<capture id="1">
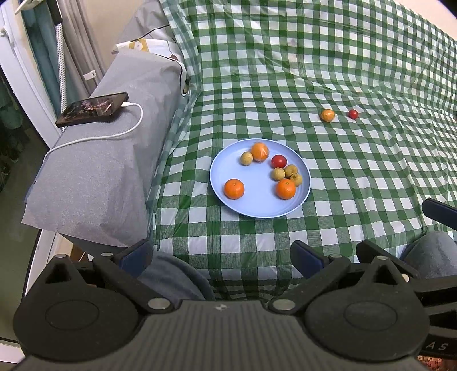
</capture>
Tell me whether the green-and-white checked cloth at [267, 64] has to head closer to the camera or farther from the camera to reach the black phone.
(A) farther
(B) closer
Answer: (B)
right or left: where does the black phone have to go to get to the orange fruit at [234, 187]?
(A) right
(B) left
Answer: (A)
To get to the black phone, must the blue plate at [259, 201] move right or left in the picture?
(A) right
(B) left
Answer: (B)
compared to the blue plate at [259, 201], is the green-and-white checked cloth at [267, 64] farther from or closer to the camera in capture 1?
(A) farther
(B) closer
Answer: (A)
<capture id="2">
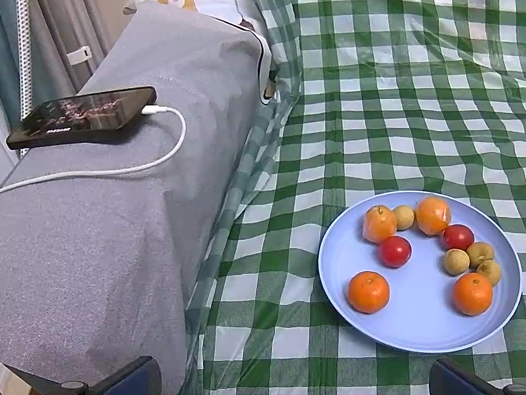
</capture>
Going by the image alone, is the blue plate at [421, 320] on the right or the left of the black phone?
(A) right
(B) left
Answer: (A)
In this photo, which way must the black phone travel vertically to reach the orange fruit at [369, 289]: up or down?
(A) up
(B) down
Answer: (B)
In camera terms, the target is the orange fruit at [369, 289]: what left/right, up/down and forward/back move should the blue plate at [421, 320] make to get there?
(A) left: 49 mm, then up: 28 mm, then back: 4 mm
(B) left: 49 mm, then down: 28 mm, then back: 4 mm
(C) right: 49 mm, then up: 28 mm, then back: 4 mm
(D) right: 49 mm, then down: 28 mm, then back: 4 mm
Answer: (A)
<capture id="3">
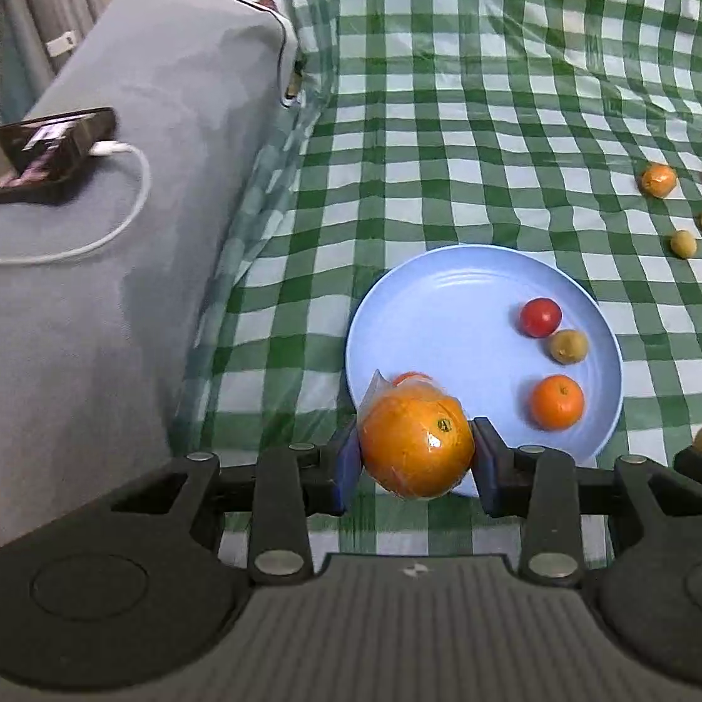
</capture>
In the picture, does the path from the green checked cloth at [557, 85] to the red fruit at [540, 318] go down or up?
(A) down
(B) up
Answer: (A)
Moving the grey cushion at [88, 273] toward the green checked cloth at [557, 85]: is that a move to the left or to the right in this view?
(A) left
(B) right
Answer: (B)
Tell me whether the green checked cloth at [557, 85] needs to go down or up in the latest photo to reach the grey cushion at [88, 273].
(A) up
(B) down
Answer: (B)
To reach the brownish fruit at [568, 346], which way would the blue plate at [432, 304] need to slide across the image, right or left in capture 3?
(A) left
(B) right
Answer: (B)
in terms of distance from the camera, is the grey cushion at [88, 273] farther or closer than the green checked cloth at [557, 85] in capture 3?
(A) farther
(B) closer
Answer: (B)
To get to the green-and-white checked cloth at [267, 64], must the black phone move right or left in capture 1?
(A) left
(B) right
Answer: (B)
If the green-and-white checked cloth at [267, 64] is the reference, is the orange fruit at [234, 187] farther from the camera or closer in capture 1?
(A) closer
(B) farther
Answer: (A)
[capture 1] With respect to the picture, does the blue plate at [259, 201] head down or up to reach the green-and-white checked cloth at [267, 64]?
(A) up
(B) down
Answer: (A)
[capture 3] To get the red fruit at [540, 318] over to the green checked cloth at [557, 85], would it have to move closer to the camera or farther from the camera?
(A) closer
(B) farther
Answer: (B)
